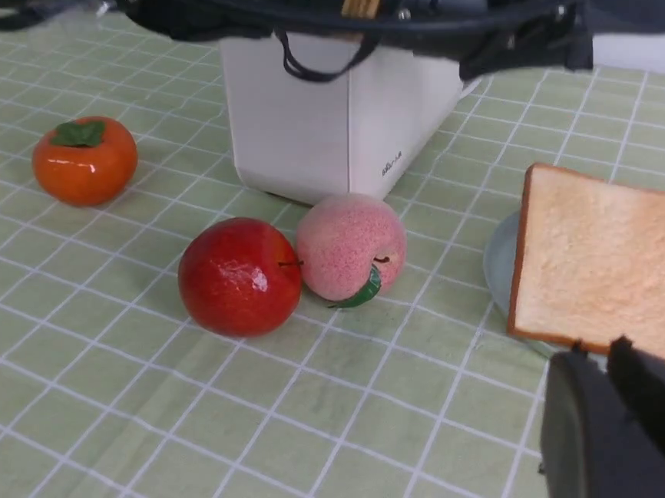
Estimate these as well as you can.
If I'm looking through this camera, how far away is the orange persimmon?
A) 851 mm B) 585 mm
B
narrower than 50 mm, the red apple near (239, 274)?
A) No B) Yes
A
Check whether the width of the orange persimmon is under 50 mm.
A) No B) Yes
A
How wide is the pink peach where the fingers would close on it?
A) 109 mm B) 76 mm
B
